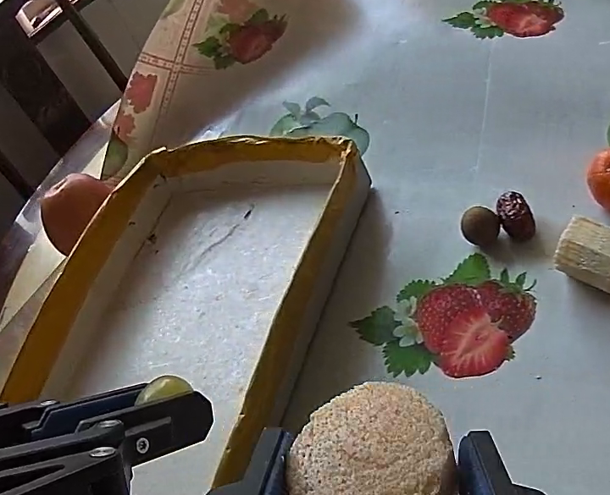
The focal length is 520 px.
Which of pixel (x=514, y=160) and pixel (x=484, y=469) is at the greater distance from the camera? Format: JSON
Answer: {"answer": "pixel (x=514, y=160)"}
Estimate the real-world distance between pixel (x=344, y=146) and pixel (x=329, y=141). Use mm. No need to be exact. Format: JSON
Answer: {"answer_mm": 13}
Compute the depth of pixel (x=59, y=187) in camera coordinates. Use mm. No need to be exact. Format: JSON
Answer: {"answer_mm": 428}
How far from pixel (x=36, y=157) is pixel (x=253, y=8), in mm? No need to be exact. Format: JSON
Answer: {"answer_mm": 930}
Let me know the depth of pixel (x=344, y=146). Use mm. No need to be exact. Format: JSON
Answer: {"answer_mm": 319}
